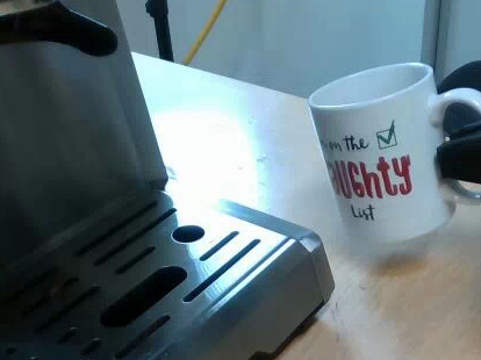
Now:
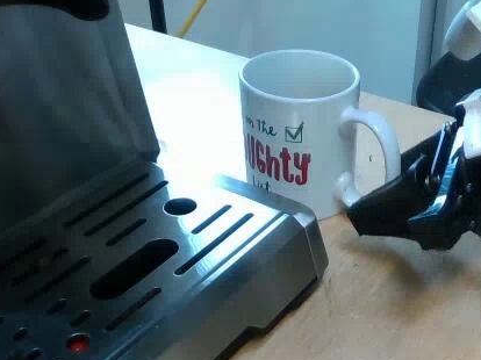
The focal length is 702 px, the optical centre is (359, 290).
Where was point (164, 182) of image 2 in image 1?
[172, 210]
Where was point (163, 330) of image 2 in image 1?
[172, 357]
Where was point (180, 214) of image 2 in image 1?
[188, 241]
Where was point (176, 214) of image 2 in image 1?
[184, 241]
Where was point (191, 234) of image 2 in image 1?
[199, 260]
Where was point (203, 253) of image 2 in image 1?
[212, 280]
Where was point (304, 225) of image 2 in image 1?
[311, 250]
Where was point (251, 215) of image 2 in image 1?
[258, 241]
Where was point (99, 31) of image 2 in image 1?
[108, 66]
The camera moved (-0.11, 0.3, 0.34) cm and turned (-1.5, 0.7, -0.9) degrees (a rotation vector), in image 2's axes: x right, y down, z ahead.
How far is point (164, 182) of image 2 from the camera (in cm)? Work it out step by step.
Match in image 1: (172, 210)
Lens distortion: small
With the camera's turn undone = (172, 210) rotated by (1.5, -0.7, 0.9) degrees = (164, 188)
Shift in y = 188 - 182 = 6 px, too small to triangulate
Depth by eye ≈ 43.0 cm
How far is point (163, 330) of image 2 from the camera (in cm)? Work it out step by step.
Match in image 1: (172, 357)
Lens distortion: small
With the camera's turn undone = (172, 357) rotated by (1.5, -0.7, 0.9) degrees = (162, 336)
Shift in y = 336 - 330 = 6 px, too small to triangulate
Depth by eye ≈ 33.5 cm
